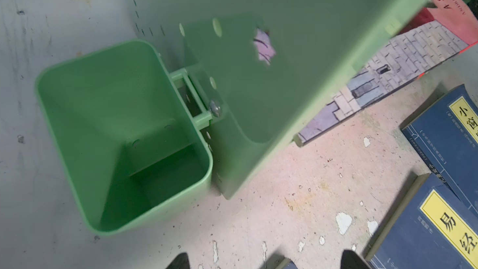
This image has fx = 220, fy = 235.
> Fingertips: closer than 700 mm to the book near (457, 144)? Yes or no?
Yes.
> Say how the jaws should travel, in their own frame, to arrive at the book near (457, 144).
267 mm right, 59 mm down, 198 mm forward.
